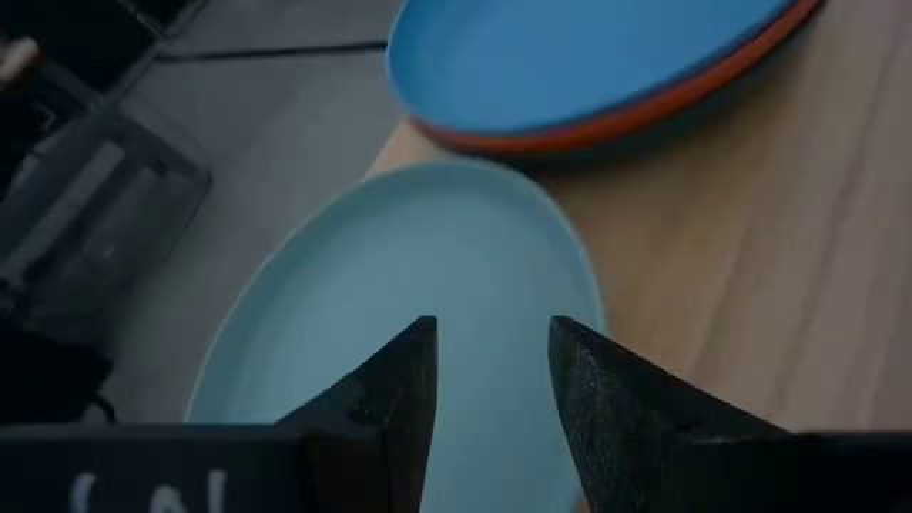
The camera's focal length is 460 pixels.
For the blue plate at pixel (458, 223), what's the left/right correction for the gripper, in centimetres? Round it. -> left by 1
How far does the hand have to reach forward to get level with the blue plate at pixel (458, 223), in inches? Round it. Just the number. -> 5
